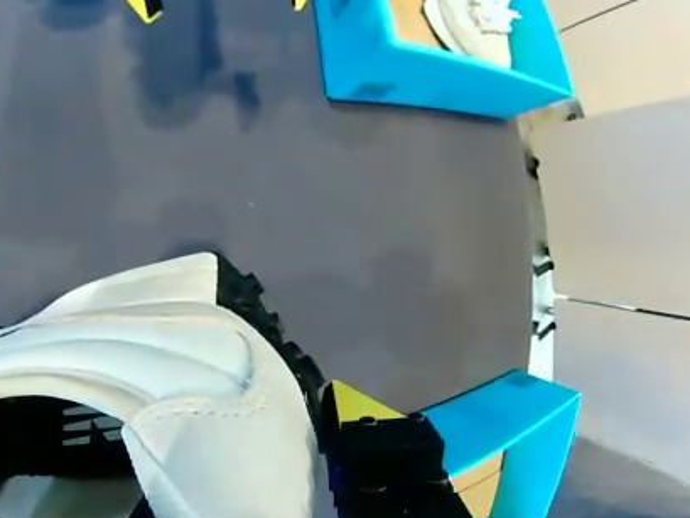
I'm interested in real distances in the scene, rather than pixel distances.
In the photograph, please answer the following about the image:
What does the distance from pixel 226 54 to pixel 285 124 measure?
0.348 feet

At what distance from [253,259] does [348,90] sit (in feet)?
0.678

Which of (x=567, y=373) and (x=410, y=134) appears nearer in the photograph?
(x=410, y=134)

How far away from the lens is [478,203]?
47.3cm

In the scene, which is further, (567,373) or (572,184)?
(567,373)

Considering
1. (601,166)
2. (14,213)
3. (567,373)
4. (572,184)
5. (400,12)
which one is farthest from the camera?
(567,373)

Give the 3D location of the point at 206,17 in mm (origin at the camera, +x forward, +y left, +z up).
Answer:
(314, 149, 276)

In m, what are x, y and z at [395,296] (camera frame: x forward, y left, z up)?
(0.425, -0.061, -0.045)

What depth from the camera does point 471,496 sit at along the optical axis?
1.725ft

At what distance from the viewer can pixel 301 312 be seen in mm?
379

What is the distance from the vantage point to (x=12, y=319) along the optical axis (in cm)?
24.9

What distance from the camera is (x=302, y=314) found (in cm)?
38.0

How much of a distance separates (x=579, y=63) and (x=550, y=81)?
1621 millimetres

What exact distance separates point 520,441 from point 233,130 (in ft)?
2.115

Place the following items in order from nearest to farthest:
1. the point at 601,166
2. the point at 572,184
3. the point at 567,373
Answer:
the point at 601,166
the point at 572,184
the point at 567,373

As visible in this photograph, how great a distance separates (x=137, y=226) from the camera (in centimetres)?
30.6

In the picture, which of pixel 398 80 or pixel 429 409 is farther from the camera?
pixel 429 409

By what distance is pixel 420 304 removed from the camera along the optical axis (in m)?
0.441

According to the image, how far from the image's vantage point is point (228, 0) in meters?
0.321

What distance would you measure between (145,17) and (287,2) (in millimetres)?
273

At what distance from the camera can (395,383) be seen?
1.426 ft

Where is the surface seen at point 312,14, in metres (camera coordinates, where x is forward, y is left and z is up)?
(0.363, 0.031, 0.302)

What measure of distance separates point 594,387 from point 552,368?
1.012 ft
